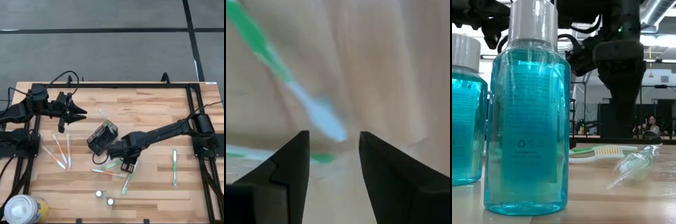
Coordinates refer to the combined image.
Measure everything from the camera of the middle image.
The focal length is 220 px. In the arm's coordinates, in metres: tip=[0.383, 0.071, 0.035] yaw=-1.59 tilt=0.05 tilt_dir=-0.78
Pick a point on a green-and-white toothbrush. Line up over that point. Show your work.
Green-and-white toothbrush: pixel (263, 43)
Going straight down, the gripper lands at: (327, 108)
Offset right in the image ~ -0.040 m
Offset up in the image ~ 0.043 m
Image right, in the arm's axes = (cos(yaw), sin(yaw)) = (cos(-1.59), sin(-1.59)) = (-0.019, -1.000)
Image up, in the arm's axes = (-sin(yaw), cos(yaw)) = (1.000, -0.019)
Move = offset right * image right + offset up * image up = -0.040 * (-0.019, -1.000) + 0.043 * (1.000, -0.019) = (0.044, 0.039) m
Goal = tip + move = (0.383, 0.071) + (0.044, 0.039) = (0.427, 0.110) m
Length of the move = sqrt(0.044**2 + 0.039**2) = 0.059 m
Lined up before moving (within 0.02 m)? 0.059 >= 0.02, so no
